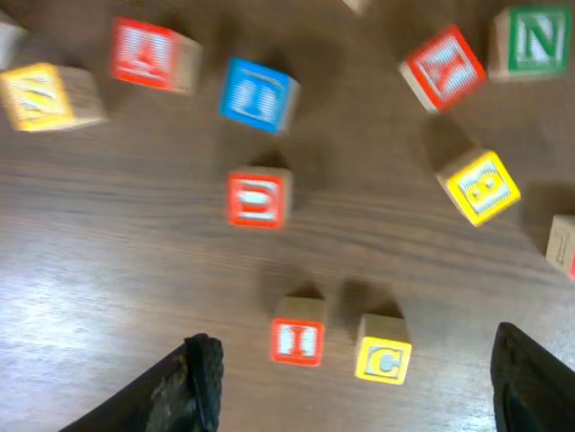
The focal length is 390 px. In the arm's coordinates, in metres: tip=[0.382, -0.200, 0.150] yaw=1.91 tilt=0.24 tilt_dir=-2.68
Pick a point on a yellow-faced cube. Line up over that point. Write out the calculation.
Yellow-faced cube: pixel (476, 179)
Where the gripper would land: (349, 213)
Offset right in the image ≈ 0.068 m
Offset up in the image ≈ 0.026 m
Image right, in the arm's axes = (cos(yaw), sin(yaw)) = (cos(1.91), sin(1.91)) = (-0.333, 0.943)
Image up, in the arm's axes = (-sin(yaw), cos(yaw)) = (-0.943, -0.333)
Move = offset right * image right + offset up * image up = 0.068 * (-0.333, 0.943) + 0.026 * (-0.943, -0.333) = (-0.047, 0.055) m
Target = tip + move = (0.382, -0.200) + (-0.047, 0.055) = (0.335, -0.145) m
Length of the move = sqrt((-0.047)^2 + 0.055^2) = 0.072 m
Lined up already (within 0.02 m)? 0.072 >= 0.02, so no
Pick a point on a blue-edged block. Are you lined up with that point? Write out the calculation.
Blue-edged block: pixel (261, 88)
Where the gripper would land: (349, 213)
Offset right in the image ≈ -0.047 m
Offset up in the image ≈ 0.072 m
Image right, in the arm's axes = (cos(yaw), sin(yaw)) = (cos(1.91), sin(1.91)) = (-0.333, 0.943)
Image up, in the arm's axes = (-sin(yaw), cos(yaw)) = (-0.943, -0.333)
Move = offset right * image right + offset up * image up = -0.047 * (-0.333, 0.943) + 0.072 * (-0.943, -0.333) = (-0.052, -0.068) m
Target = tip + move = (0.382, -0.200) + (-0.052, -0.068) = (0.330, -0.268) m
Length of the move = sqrt((-0.052)^2 + (-0.068)^2) = 0.086 m
Lined up (within 0.02 m)? 0.086 >= 0.02, so no
